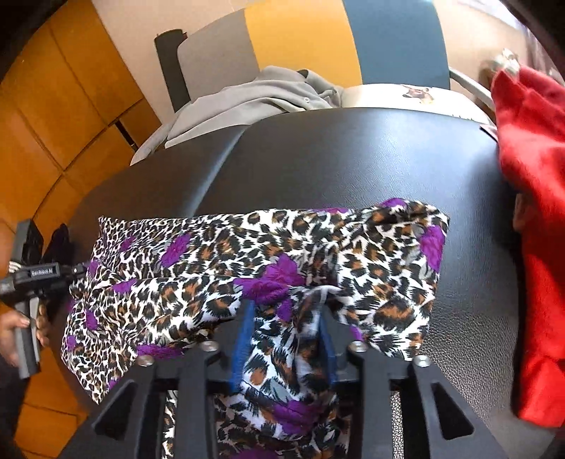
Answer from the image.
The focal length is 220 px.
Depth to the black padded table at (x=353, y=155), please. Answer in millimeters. 212
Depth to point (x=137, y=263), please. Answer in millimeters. 193
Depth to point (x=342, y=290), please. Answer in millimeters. 105
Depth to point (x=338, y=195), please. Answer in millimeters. 186
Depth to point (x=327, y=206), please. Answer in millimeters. 182
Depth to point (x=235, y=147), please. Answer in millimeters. 298
